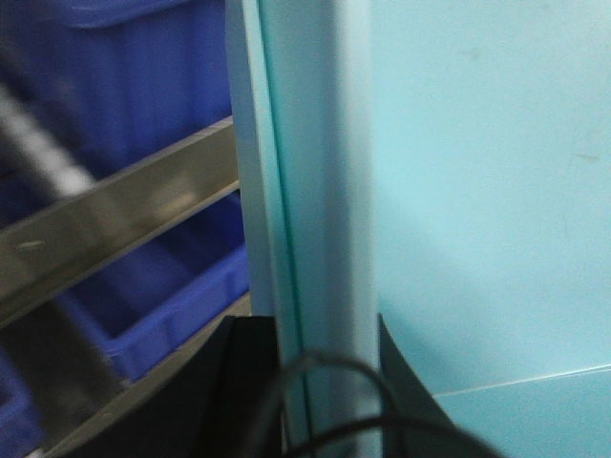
(1) At which pixel can you see the pale turquoise plastic bin, and how far away, in cm? Return JSON.
Solution: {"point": [477, 191], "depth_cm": 17.8}
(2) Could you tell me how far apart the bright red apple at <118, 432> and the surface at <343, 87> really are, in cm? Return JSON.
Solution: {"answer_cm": null}
(3) what's the real distance the surface at <548, 239> to the surface at <353, 191>
Report lengths in cm. Return JSON.
Solution: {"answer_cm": 16.1}
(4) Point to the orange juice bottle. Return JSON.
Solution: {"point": null}
(5) Report the depth value at the surface at <225, 422>. Report lengths in cm. Return JSON.
Solution: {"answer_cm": 7.7}
